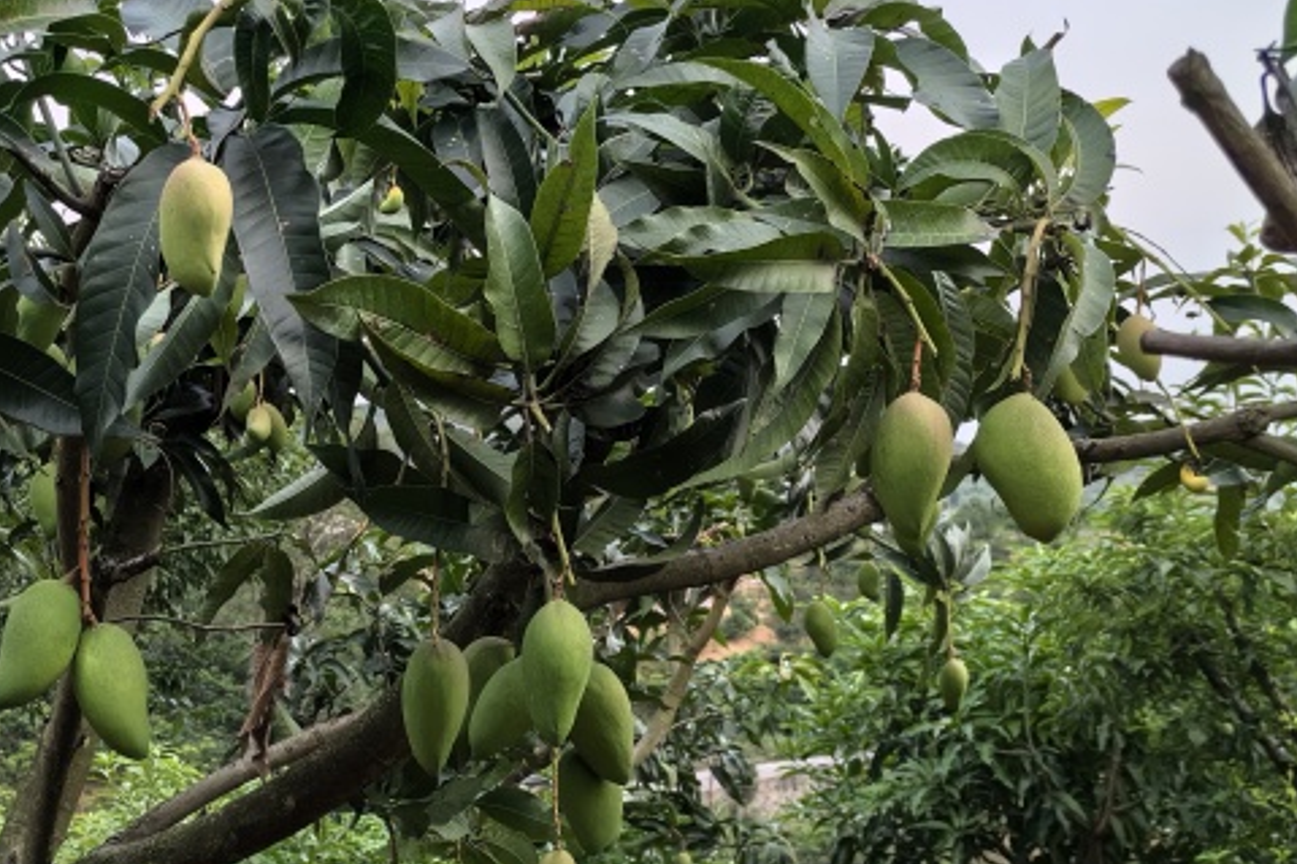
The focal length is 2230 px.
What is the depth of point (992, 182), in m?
1.753
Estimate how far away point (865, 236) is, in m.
1.653
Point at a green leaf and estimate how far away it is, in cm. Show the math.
Position in the image: (120, 288)
Opposite edges: (85, 440), (155, 147)
Size in the image = sqrt((155 - 85)^2 + (440 - 147)^2) = 301 px
Real size: about 21.6 cm
Depth = focal length * real size / size in the image = 2230 * 21.6 / 301 = 160.0 cm
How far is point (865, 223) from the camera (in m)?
1.657
